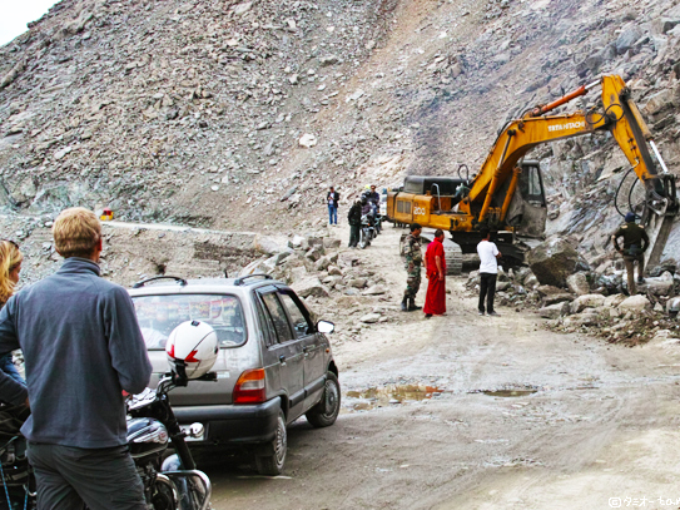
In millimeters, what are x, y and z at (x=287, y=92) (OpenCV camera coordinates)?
(-3068, -9490, 43202)

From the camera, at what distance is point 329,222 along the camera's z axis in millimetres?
29498

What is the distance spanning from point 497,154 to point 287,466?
497 inches

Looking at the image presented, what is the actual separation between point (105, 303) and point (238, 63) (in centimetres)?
4379

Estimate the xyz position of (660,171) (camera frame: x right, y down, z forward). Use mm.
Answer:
(7506, -1965, 17511)

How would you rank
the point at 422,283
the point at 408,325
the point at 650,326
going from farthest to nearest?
the point at 422,283 > the point at 408,325 > the point at 650,326

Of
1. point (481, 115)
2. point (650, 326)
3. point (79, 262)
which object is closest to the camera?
point (79, 262)

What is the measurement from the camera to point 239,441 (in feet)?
17.5

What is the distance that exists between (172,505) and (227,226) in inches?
1263

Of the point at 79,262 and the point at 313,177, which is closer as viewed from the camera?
the point at 79,262

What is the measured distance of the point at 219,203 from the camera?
37.1 m

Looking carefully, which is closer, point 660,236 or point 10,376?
point 10,376

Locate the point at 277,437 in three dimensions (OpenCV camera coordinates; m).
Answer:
(-0.47, 1.39, 5.62)

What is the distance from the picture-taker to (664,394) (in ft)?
26.8

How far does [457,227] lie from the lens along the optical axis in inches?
724

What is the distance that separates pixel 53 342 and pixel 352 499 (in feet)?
9.54

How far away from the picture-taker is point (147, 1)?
52.0 meters

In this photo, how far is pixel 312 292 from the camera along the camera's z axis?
16367 millimetres

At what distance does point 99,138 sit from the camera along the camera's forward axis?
42.7 metres

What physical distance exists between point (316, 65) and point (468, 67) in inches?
408

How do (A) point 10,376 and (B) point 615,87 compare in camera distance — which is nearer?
(A) point 10,376

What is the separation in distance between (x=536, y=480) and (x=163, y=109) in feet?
133

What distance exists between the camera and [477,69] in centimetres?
3769
